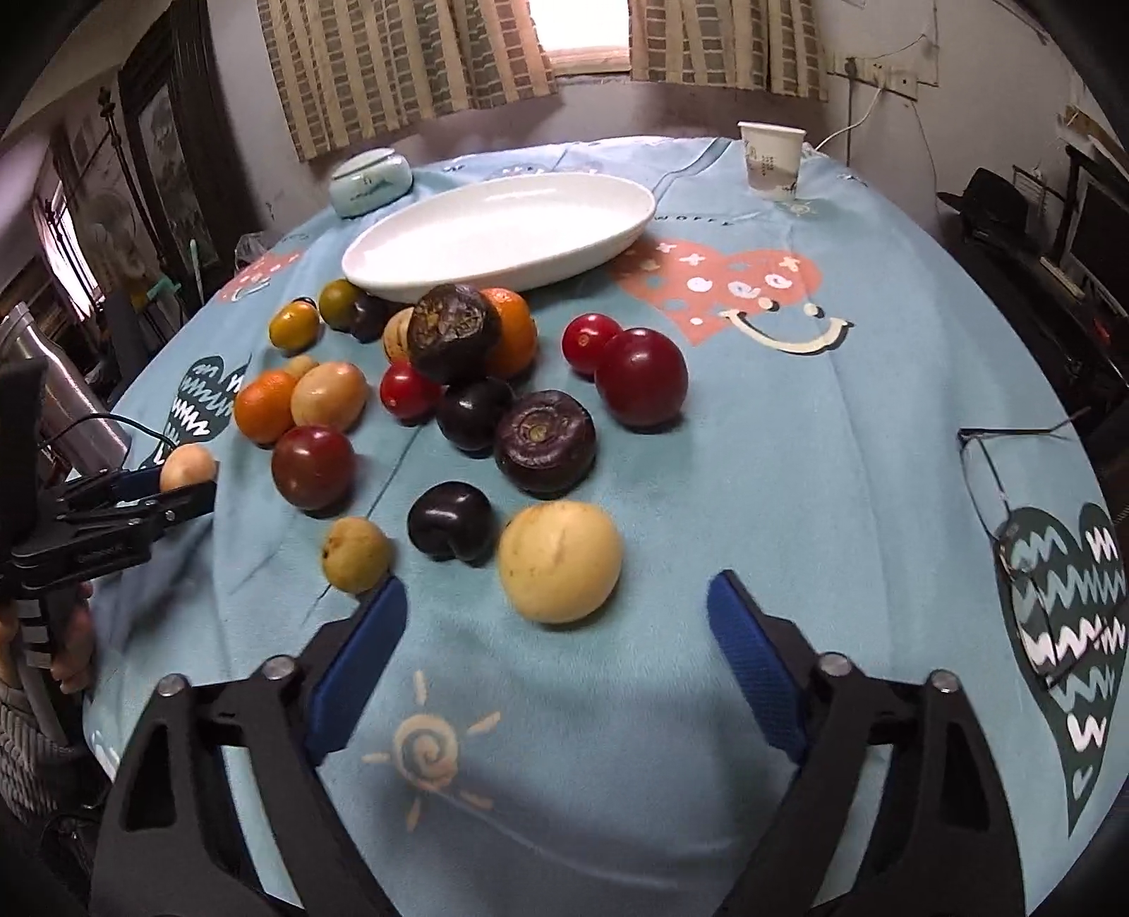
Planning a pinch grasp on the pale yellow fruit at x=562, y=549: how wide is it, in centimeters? About 4 centimeters.
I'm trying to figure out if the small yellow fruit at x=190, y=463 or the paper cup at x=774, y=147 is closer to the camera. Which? The small yellow fruit.
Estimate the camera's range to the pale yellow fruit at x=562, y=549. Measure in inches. About 5 inches.
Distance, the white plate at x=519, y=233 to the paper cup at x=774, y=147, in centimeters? About 27 centimeters.
